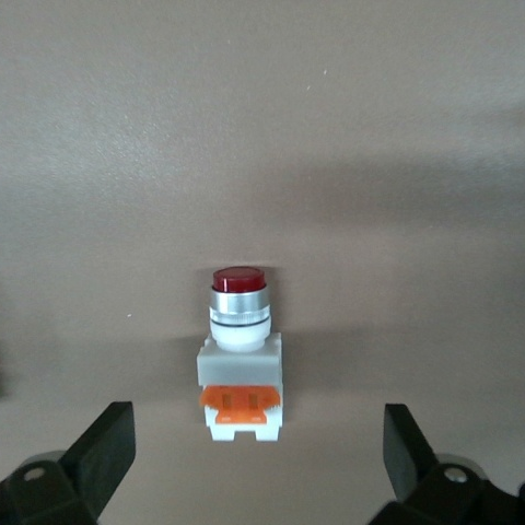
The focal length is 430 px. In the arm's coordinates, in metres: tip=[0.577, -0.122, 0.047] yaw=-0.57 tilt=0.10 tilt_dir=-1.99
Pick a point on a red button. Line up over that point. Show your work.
Red button: pixel (236, 279)
Spot straight below the gripper: (261, 394)
Error right in the image ≈ -0.010 m
Error up in the image ≈ 0.052 m
Image right, in the arm's axes = (cos(yaw), sin(yaw)) = (cos(-0.57), sin(-0.57)) = (0.842, -0.540)
Image up, in the arm's axes = (-sin(yaw), cos(yaw)) = (0.540, 0.842)
Move = error right × image right + error up × image up = -0.010 × (0.842, -0.540) + 0.052 × (0.540, 0.842) = (0.020, 0.049) m
Target = tip + move = (0.577, -0.122) + (0.020, 0.049) = (0.597, -0.073) m
Distance to move = √(0.020² + 0.049²) = 0.053 m
Lined up already (within 0.02 m)? 0.053 ≥ 0.02, so no
